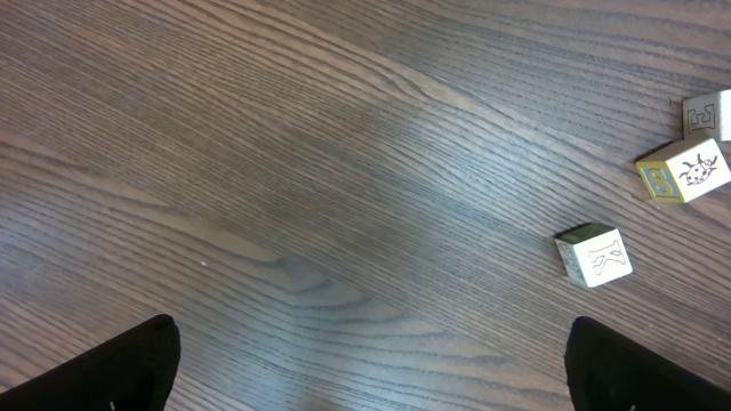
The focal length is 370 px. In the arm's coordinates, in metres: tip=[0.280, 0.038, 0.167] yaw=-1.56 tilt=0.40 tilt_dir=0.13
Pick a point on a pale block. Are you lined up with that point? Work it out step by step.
Pale block: at (706, 109)
Going straight down, the gripper lands at: (377, 238)
Error right in the image ~ 0.207 m
Error up in the image ~ 0.090 m
Image right, in the arm's axes = (cos(yaw), sin(yaw)) = (cos(-1.56), sin(-1.56)) = (0.011, -1.000)
Image up, in the arm's axes = (-sin(yaw), cos(yaw)) = (1.000, 0.011)
Move = error right * image right + error up * image up = 0.207 * (0.011, -1.000) + 0.090 * (1.000, 0.011) = (0.092, -0.206) m
Goal = tip + move = (0.280, 0.038) + (0.092, -0.206) = (0.372, -0.168) m
Length of the move = sqrt(0.092**2 + (-0.206)**2) = 0.226 m
Lined up (within 0.02 m)? 0.226 >= 0.02, so no
